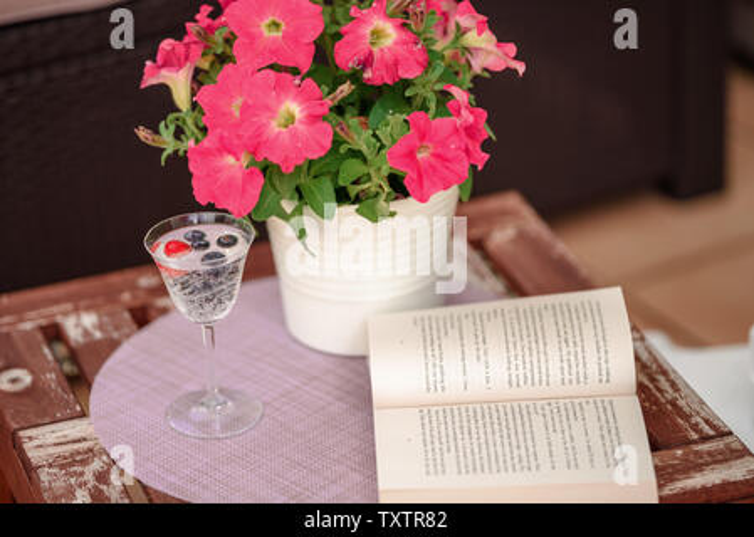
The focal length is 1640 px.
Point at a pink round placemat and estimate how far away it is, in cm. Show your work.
Pixel: (266, 370)
Edges: (94, 386), (373, 433)
Size in pixels = √((373 − 94)² + (433 − 386)²) = 283 px
True size ≈ 22.3 cm
Distance = focal length × true size ÷ size in pixels = 1640 × 22.3 ÷ 283 = 129.2 cm
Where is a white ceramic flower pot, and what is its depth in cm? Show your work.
Pixel: (360, 269)
Edges: (284, 309), (457, 203)
Size in pixels = √((457 − 284)² + (309 − 203)²) = 203 px
True size ≈ 16.3 cm
Distance = focal length × true size ÷ size in pixels = 1640 × 16.3 ÷ 203 = 131.7 cm
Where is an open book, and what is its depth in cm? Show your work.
Pixel: (511, 403)
Edges: (373, 396), (638, 406)
Size in pixels = √((638 − 373)² + (406 − 396)²) = 265 px
True size ≈ 20.2 cm
Distance = focal length × true size ÷ size in pixels = 1640 × 20.2 ÷ 265 = 125.0 cm
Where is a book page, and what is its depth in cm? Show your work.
Pixel: (516, 453)
Edges: (378, 453), (647, 450)
Size in pixels = √((647 − 378)² + (453 − 450)²) = 269 px
True size ≈ 19.6 cm
Distance = focal length × true size ÷ size in pixels = 1640 × 19.6 ÷ 269 = 119.5 cm
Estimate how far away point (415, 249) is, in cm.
131.0
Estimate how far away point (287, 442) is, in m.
1.267
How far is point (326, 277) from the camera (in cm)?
131.5
